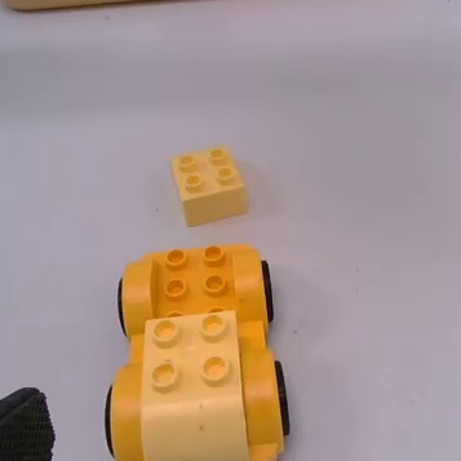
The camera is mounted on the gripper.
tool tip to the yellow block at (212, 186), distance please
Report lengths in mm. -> 173 mm
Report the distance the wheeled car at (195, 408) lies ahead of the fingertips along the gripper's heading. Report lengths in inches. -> 1.9 in
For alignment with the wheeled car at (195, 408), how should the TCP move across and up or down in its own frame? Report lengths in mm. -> Left by 30 mm; down by 48 mm
